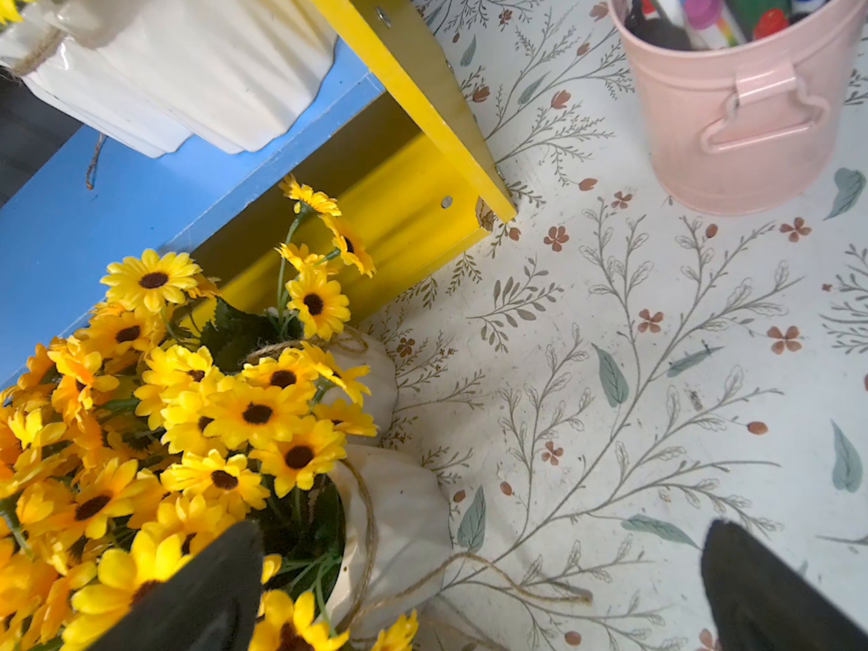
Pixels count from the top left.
Relative to the end effector, the blue board located at (25, 276) falls on the left.
In this image, the depth of the blue board located at (25, 276) is roughly 0.321 meters.
The white pot located at (412, 535) sits 0.160 meters from the gripper's fingertips.
